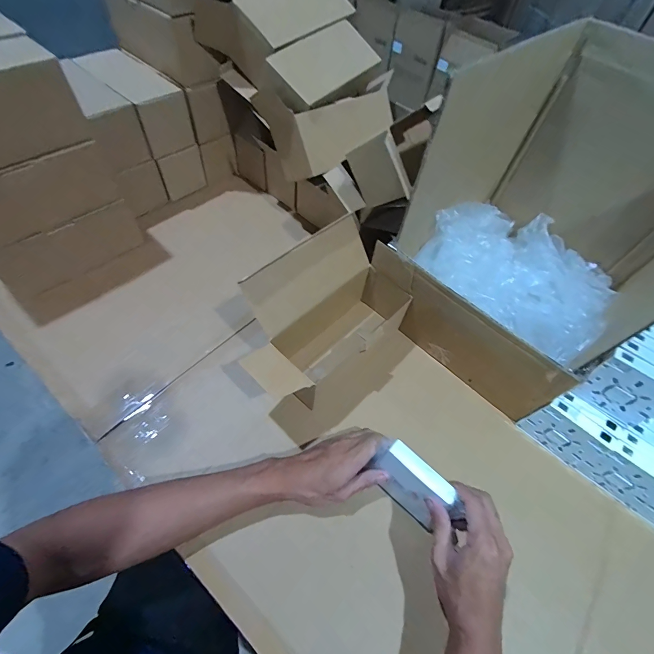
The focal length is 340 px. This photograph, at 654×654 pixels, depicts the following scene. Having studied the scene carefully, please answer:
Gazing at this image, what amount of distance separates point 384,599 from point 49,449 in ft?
3.881

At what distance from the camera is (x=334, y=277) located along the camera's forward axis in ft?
1.641

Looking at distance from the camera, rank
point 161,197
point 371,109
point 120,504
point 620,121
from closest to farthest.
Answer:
point 120,504 < point 620,121 < point 371,109 < point 161,197

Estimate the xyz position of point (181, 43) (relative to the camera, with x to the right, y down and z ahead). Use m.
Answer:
(-0.243, -0.475, 0.576)

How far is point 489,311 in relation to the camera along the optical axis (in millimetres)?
477

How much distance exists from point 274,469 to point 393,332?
1.000 feet

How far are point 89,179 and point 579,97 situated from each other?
0.765 meters

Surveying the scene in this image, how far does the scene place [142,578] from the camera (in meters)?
0.422

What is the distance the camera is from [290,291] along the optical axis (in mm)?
466

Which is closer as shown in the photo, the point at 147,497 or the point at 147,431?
the point at 147,497

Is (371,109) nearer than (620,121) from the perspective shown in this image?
No

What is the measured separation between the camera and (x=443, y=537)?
0.354 metres

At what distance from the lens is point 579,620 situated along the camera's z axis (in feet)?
1.277

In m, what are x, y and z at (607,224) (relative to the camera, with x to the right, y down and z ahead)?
(0.458, -0.167, 0.548)

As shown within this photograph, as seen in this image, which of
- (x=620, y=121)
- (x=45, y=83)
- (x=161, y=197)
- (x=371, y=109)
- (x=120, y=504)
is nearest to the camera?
(x=120, y=504)

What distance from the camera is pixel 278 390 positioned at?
0.513 meters

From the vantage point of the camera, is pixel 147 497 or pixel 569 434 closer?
pixel 147 497

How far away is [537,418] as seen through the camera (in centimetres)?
48.3

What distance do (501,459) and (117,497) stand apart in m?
0.496

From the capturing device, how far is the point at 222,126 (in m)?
0.707

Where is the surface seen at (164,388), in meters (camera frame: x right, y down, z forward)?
(-0.239, 0.090, 0.502)

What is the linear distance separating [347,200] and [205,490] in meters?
0.444

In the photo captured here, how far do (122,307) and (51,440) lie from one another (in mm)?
853
